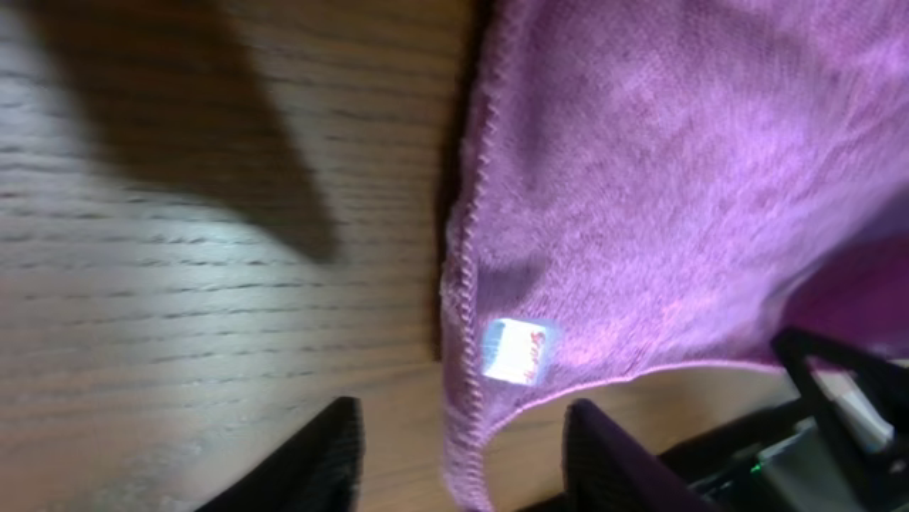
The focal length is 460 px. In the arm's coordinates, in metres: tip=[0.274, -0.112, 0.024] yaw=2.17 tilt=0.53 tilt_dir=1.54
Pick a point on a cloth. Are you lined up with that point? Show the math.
Cloth: at (679, 214)
Going straight down, the gripper lands at: (392, 294)
Error right in the picture ≈ 0.091 m
Error up in the picture ≈ 0.002 m
Picture right, in the arm's axes = (cos(yaw), sin(yaw)) = (cos(2.17), sin(2.17)) = (-0.564, 0.826)
Picture up, in the arm's axes = (-sin(yaw), cos(yaw)) = (-0.826, -0.564)
Move = error right · picture right + error up · picture up = 0.091 · (-0.564, 0.826) + 0.002 · (-0.826, -0.564) = (-0.053, 0.074) m
Goal = tip + move = (0.274, -0.112) + (-0.053, 0.074) = (0.221, -0.038) m
Distance to move = √((-0.053)² + 0.074²) = 0.091 m
Lined up (within 0.02 m)? 0.091 ≥ 0.02, so no
